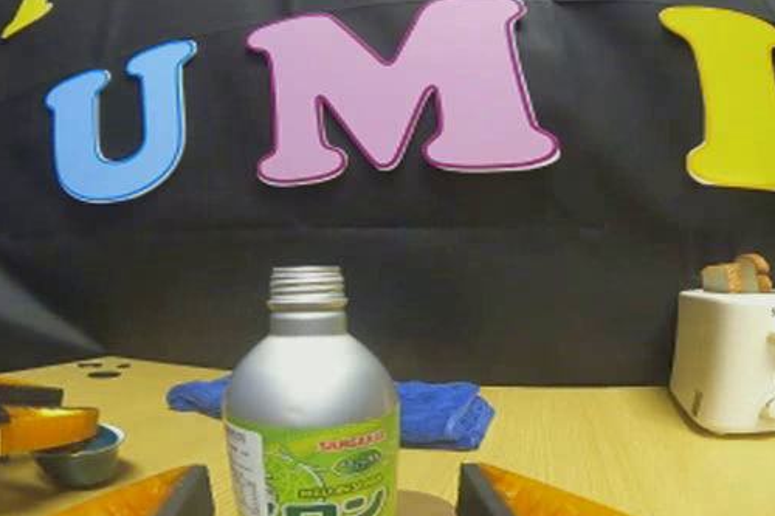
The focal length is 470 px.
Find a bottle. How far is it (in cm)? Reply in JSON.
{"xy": [307, 402], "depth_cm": 16.5}
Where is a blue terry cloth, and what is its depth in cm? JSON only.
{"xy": [445, 409], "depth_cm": 44.4}
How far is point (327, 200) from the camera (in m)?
0.572
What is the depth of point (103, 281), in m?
0.705
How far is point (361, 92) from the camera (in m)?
0.518
